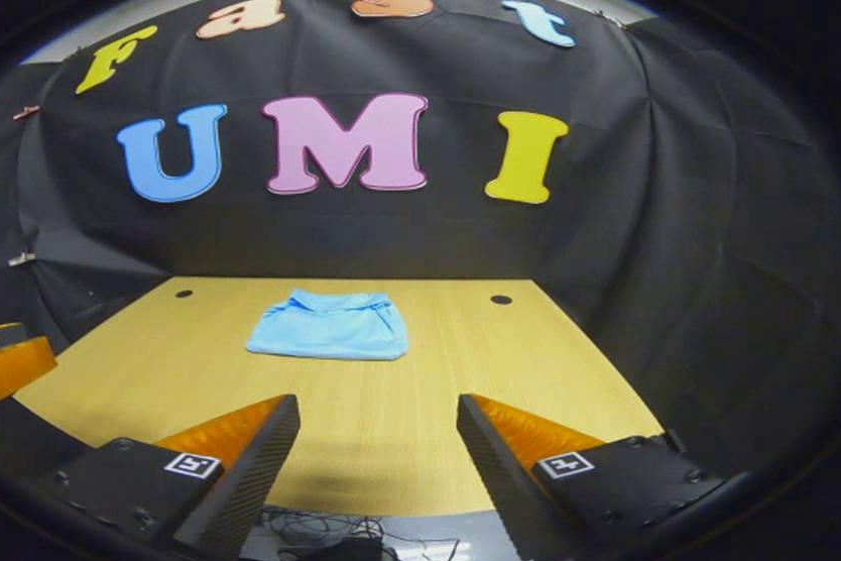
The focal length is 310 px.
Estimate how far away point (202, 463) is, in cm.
6.7
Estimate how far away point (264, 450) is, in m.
0.092
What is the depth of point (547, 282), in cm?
82.7
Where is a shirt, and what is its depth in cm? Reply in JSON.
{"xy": [329, 326], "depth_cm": 63.5}
